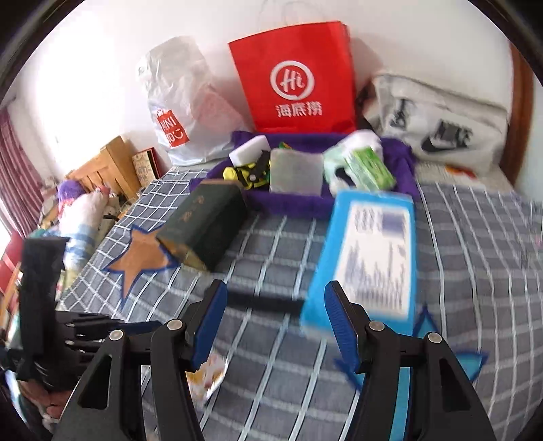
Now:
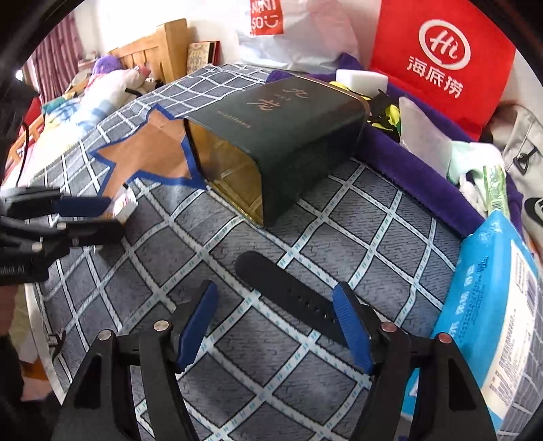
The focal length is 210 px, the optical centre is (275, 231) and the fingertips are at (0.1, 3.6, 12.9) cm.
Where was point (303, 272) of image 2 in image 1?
[234, 284]
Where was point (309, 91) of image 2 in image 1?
[205, 196]
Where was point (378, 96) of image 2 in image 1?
[262, 156]
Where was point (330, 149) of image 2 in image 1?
[226, 221]
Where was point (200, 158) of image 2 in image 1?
[171, 252]
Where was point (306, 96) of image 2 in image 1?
[203, 201]
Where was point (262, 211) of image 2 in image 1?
[205, 265]
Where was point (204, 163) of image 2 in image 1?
[174, 254]
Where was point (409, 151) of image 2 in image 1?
[275, 193]
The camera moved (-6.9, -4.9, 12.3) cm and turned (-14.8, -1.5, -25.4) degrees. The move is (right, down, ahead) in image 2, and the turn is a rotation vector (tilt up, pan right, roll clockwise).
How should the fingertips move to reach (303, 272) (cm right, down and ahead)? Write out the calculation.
Match in image 1: (234, 284)
Lens distortion: too large to triangulate
Estimated depth ~ 12.7 cm
Right of the camera = (x - centre x) * depth / focal length = (303 - 275) * 12.7 / 210 = 1.7 cm
Down from the camera = (y - centre y) * depth / focal length = (272 - 231) * 12.7 / 210 = 2.5 cm
From the fingertips = (right, down, depth) - fingertips = (1.7, 2.5, 12.7) - (0.1, 3.6, 12.9) = (1.6, -1.1, -0.2) cm
Is that point where the fingertips would close? maybe
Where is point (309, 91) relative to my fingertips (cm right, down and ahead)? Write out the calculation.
Match in image 1: (205, 196)
Lens distortion: too large to triangulate
Estimated depth ~ 12.9 cm
Right of the camera ~ 2.5 cm
Down from the camera ~ -10.3 cm
From the fingertips = (right, down, depth) - fingertips = (2.5, -10.3, 12.9) - (0.1, 3.6, 12.9) = (2.4, -13.9, 0.0) cm
Is that point where the fingertips would close? no
